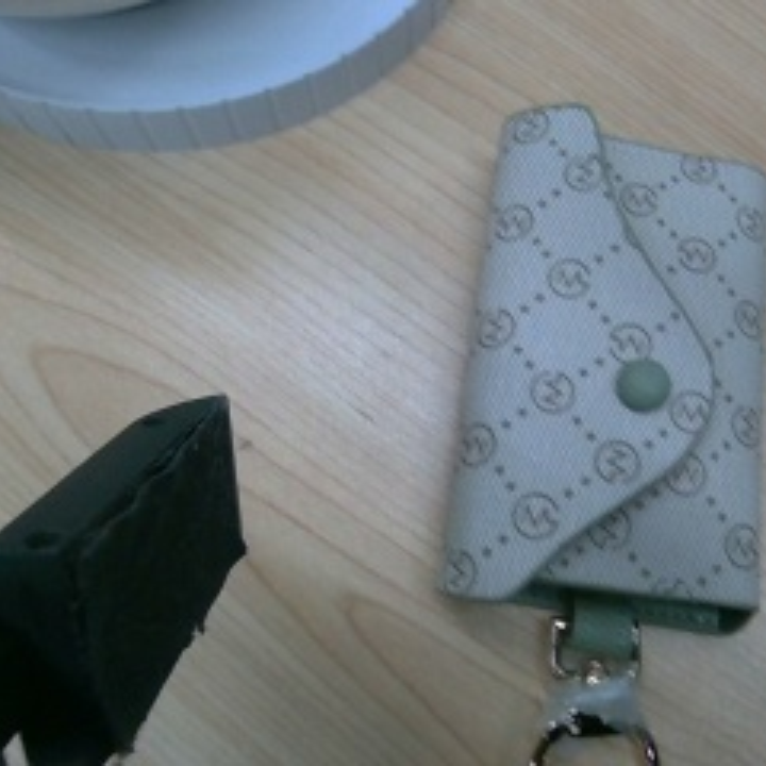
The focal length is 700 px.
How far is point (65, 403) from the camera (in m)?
0.151
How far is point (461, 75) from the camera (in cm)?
18.0
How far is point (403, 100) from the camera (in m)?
0.177
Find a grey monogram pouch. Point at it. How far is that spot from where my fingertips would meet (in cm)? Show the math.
Where the fingertips would meet: at (523, 423), depth ≈ 11.2 cm
Grey monogram pouch: at (608, 470), depth ≈ 12.9 cm
Ahead = object depth - fingertip depth = 12.9 - 11.2 = 1.7 cm
Right of the fingertips ≈ 1.7 cm
Down from the fingertips ≈ 1.0 cm
Total distance = sqrt(ahead^2 + right^2 + down^2) = sqrt(1.7^2 + 1.7^2 + 1.0^2) = 2.6 cm
